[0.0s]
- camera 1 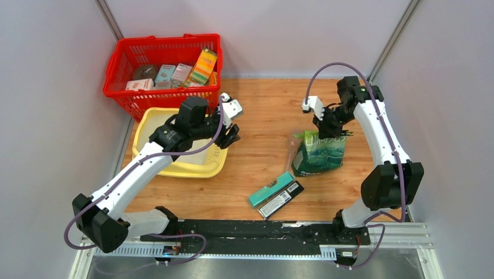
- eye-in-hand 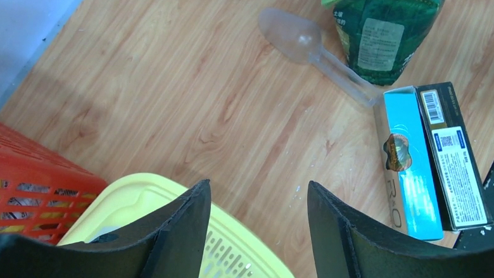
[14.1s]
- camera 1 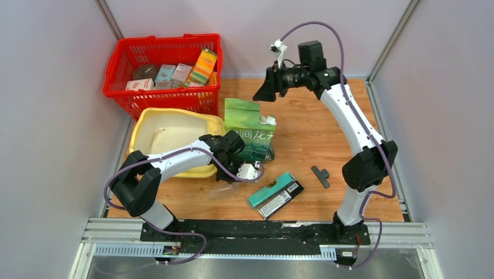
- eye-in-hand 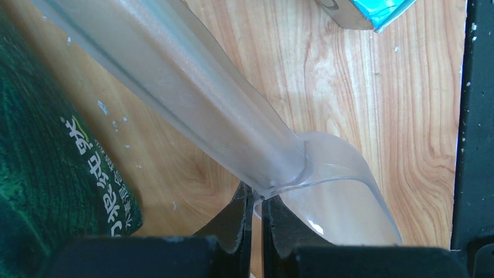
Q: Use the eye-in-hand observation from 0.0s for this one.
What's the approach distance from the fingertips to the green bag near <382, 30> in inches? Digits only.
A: 9.3
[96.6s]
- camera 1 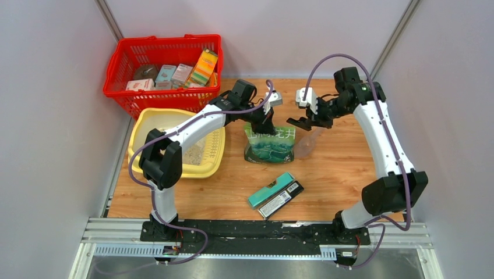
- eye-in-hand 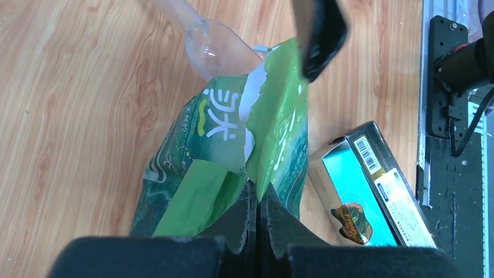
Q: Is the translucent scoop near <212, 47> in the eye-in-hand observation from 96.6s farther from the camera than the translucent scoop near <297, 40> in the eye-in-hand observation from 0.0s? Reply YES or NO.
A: NO
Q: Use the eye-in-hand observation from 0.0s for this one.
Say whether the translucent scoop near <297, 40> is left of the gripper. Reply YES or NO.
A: NO
